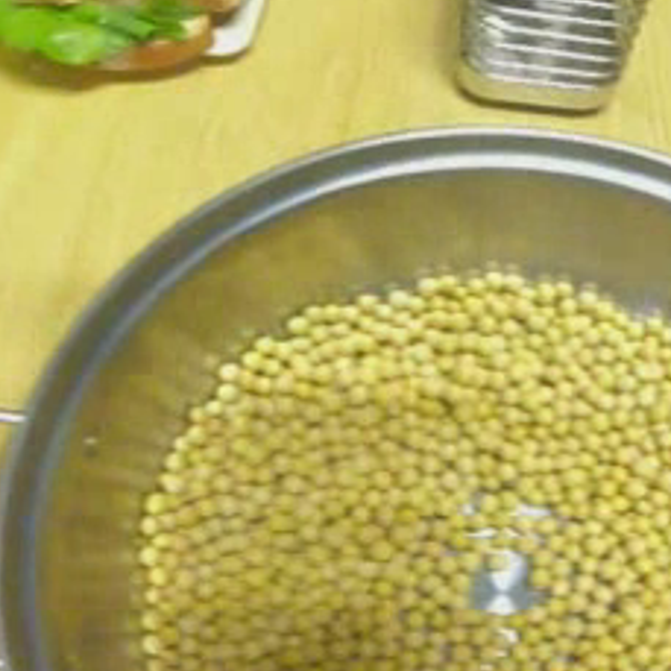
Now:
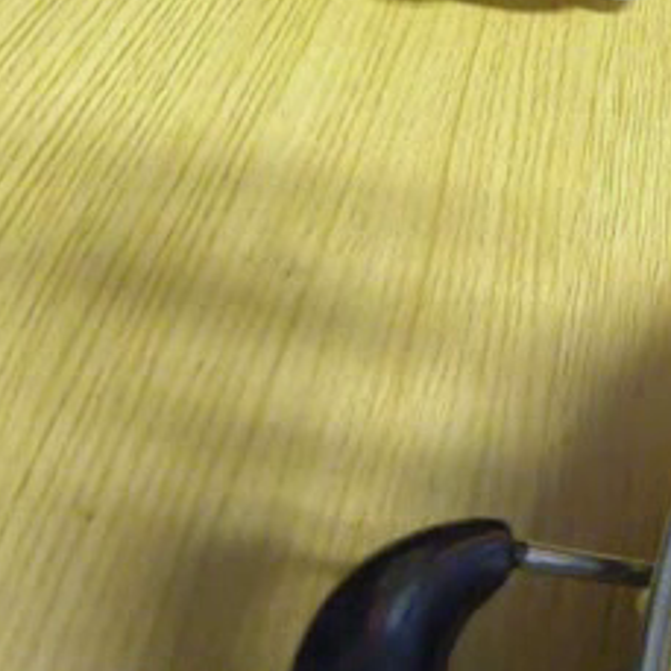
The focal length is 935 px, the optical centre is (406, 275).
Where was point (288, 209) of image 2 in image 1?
out of view
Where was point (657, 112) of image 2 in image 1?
[250, 139]
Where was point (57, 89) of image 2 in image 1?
out of view
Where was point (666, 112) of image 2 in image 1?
[257, 138]
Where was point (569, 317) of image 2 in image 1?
hidden
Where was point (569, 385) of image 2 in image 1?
hidden
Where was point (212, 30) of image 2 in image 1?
out of view
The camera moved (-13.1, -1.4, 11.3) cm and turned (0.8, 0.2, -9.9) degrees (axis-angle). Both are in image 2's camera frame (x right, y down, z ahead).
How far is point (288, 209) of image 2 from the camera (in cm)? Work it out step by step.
In image 1: out of view, so can't triangulate
Depth: about 22.7 cm
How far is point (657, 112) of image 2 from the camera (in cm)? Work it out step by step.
In image 1: (250, 139)
Lens distortion: too large to triangulate
Depth: about 27.4 cm
